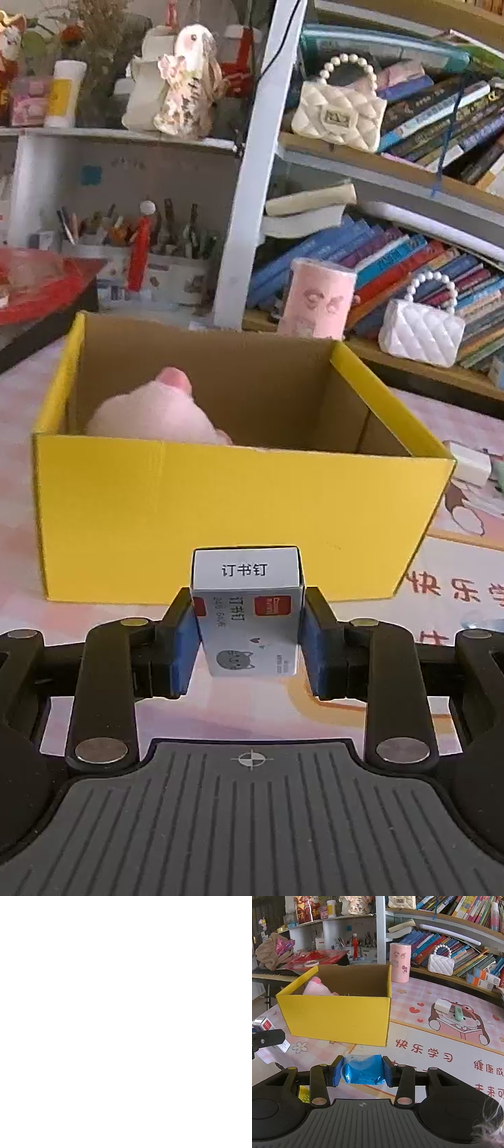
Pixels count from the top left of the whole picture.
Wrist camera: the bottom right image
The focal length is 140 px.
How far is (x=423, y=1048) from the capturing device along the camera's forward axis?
0.310 metres

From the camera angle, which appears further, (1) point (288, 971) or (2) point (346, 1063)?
(1) point (288, 971)

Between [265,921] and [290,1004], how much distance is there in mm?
2014

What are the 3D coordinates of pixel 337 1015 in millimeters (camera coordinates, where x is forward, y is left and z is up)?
(265, 76, 13)

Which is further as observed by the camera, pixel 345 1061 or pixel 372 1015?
pixel 372 1015

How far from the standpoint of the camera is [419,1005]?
1.494ft

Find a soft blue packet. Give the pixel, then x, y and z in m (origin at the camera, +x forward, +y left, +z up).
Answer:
(364, 1069), at (0.118, 0.011, -0.040)

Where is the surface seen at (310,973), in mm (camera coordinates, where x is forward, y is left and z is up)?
(378, 197, 147)

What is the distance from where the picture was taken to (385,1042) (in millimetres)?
301

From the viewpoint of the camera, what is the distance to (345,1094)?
0.220 m

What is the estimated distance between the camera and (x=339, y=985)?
1.485 ft

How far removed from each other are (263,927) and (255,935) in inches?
16.61

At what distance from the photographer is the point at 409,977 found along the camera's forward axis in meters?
0.658

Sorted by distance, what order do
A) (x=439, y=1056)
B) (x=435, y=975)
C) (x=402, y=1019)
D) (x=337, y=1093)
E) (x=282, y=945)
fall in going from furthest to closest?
(x=282, y=945)
(x=435, y=975)
(x=402, y=1019)
(x=439, y=1056)
(x=337, y=1093)

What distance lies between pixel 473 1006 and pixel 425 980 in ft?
0.910

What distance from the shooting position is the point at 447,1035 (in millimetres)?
345

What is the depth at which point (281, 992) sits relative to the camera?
26.4 centimetres

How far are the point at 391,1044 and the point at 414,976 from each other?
0.489 m
